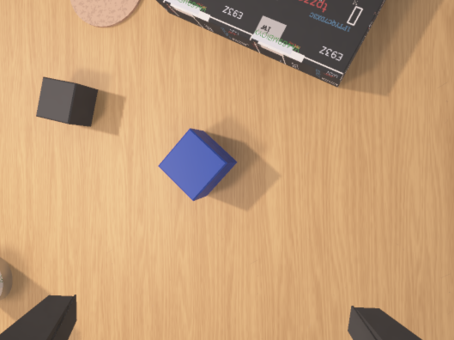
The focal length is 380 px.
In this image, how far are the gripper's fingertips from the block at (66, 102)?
31.2cm
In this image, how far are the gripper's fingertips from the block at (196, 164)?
22.1cm
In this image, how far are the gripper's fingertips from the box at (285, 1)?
27.3cm
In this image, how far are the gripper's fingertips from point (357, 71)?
28.6cm
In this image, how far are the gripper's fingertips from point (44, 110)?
32.9cm
